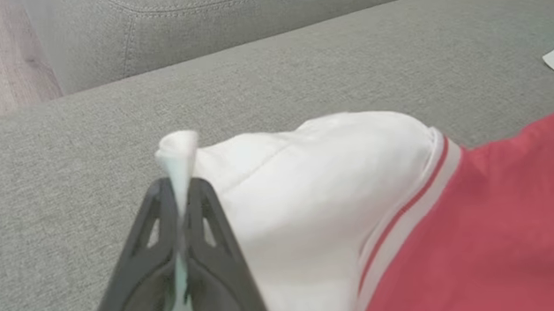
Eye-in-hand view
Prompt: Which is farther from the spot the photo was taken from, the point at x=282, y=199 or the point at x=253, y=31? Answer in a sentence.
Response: Looking at the point at x=282, y=199 and the point at x=253, y=31, the one further back is the point at x=253, y=31.

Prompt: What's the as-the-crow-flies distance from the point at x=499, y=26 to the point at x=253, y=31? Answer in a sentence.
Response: The segment joining the point at x=499, y=26 and the point at x=253, y=31 has a length of 8.7 inches.

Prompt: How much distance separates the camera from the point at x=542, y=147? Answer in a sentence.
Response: The depth of the point at x=542, y=147 is 10.4 inches.

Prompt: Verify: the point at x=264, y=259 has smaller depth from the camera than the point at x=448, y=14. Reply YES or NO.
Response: YES

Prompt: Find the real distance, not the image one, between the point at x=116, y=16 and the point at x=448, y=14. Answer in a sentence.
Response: The estimated distance from the point at x=448, y=14 to the point at x=116, y=16 is 12.1 inches.

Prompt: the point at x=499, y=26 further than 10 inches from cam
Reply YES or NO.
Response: YES

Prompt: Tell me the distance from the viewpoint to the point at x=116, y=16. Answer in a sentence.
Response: Along the camera's viewing axis, the point at x=116, y=16 is 16.5 inches out.

